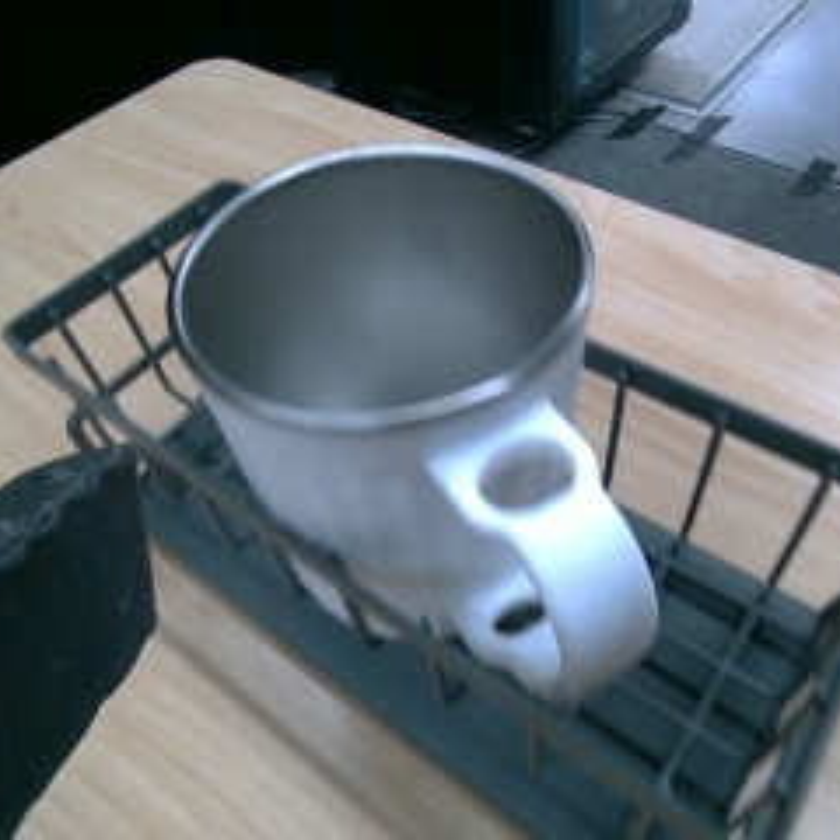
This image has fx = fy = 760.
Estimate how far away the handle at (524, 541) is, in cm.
14.0
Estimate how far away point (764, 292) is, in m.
0.355
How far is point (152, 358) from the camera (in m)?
0.266
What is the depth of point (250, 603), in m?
0.256
